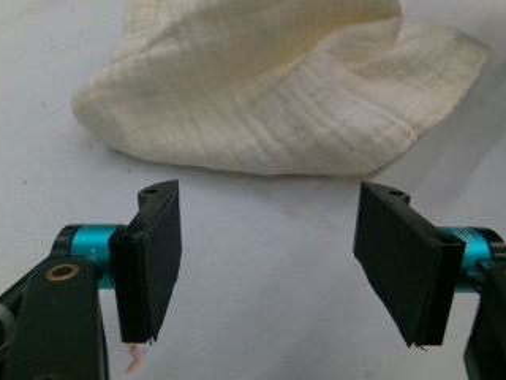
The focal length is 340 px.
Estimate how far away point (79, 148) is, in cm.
19.9
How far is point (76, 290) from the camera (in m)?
0.061
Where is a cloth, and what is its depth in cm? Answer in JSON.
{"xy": [250, 86], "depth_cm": 18.5}
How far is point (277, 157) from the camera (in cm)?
17.6
